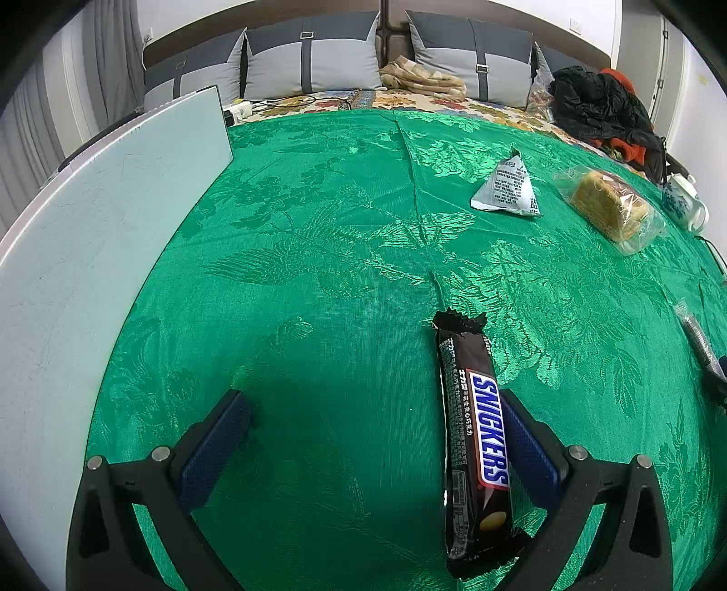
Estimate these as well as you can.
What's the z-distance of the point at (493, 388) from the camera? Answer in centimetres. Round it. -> 9 cm.
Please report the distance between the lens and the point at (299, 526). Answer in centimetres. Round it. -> 8 cm.
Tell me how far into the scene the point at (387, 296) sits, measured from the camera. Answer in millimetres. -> 143 mm.
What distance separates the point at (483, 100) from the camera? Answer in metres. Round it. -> 0.83 m.
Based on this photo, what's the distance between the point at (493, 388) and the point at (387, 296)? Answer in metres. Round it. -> 0.07 m.
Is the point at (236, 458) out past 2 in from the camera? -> Yes.
